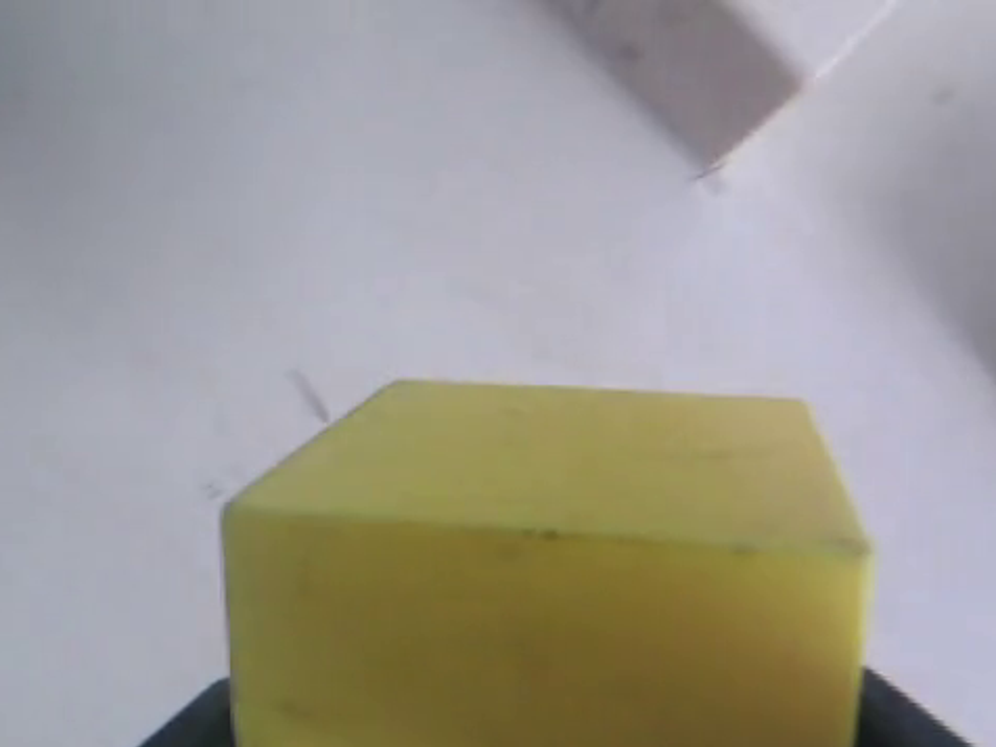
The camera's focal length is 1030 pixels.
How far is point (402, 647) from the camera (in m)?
0.096
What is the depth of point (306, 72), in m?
0.243
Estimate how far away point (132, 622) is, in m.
0.258
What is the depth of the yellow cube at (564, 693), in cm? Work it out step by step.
True span ≈ 5.7 cm
Endpoints: (235, 693), (856, 693)
Span in the image = 856 − 235 = 621 px
Depth = focal length × true span ÷ span in the image = 1030 × 5.7 ÷ 621 = 9.5 cm
